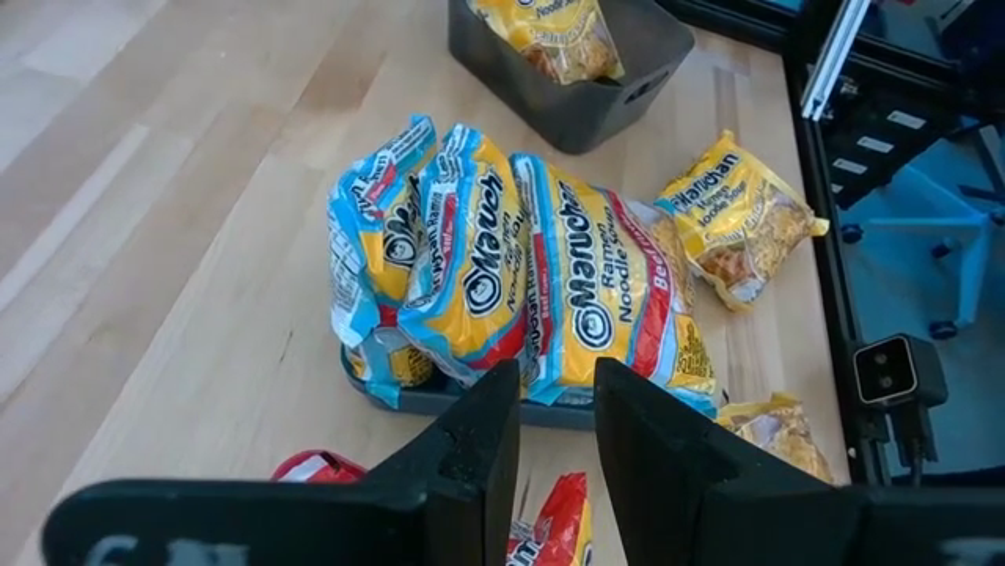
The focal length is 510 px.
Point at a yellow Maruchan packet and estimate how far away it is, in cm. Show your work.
Pixel: (745, 219)
Edges: (687, 171), (779, 265)
Apparent span = √((779 − 687)² + (265 − 171)²) = 132 px
Actual span ≈ 10.6 cm
Depth = focal length × actual span ÷ apparent span = 510 × 10.6 ÷ 132 = 41.0 cm
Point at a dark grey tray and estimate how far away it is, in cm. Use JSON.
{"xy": [427, 400], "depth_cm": 27.0}
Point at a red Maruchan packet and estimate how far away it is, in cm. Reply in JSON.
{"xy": [556, 543], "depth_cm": 16.3}
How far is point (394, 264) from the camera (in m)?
0.224
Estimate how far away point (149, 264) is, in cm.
32.3
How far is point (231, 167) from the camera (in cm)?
37.1
